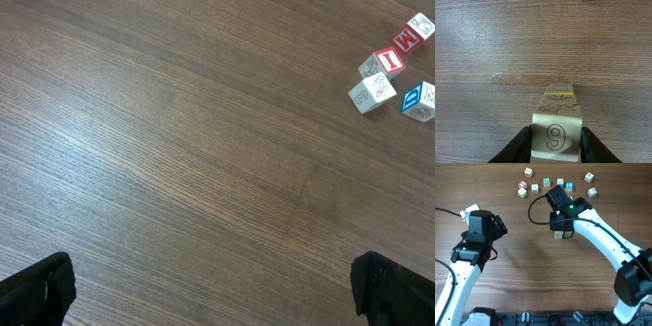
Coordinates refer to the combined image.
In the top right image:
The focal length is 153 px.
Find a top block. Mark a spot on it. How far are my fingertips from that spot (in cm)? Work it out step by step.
Where the fingertips would meet: pixel (555, 133), depth ≈ 9.5 cm
Top block: pixel (557, 134), depth ≈ 9.2 cm
Ahead = object depth - fingertip depth = 9.2 - 9.5 = -0.3 cm
Right of the fingertips ≈ 0.1 cm
Down from the fingertips ≈ -0.1 cm
Straight-line distance = √(ahead² + right² + down²) = √((-0.3)² + 0.1² + (-0.1)²) = 0.3 cm
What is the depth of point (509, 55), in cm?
21.1
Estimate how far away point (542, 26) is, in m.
0.20
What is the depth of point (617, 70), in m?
0.20
